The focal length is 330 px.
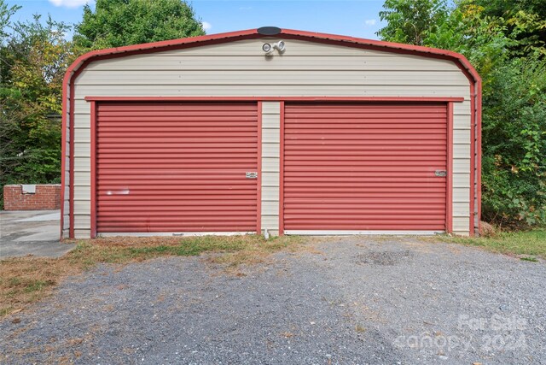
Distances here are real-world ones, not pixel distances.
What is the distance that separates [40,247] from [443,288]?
5.60 m

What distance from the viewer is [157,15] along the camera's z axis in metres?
19.8

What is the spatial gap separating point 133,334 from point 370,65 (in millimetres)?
5292

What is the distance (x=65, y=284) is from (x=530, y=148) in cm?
738

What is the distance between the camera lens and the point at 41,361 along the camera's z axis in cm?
205

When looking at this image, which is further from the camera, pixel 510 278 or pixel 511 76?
pixel 511 76

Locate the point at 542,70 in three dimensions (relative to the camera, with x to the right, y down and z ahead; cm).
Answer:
(565, -234, 691)

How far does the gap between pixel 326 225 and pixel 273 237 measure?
980 millimetres

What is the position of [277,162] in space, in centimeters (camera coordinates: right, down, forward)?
(8, -34, 573)

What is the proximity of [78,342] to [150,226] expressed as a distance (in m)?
3.60

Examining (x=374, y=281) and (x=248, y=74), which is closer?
(x=374, y=281)

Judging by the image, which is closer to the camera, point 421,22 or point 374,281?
point 374,281

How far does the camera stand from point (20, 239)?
18.9 feet

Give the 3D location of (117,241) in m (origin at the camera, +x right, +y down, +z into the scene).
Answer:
(-2.53, 0.96, 5.35)

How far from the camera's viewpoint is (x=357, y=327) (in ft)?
8.02

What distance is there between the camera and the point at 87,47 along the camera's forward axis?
17625 mm

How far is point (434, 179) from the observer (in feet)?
19.1

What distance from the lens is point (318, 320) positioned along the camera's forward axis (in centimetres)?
255

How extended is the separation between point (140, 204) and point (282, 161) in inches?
102

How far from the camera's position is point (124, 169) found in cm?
576

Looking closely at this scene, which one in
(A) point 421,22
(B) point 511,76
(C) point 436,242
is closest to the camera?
(C) point 436,242

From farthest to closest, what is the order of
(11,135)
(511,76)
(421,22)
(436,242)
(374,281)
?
1. (11,135)
2. (421,22)
3. (511,76)
4. (436,242)
5. (374,281)

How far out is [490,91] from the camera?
21.0 ft
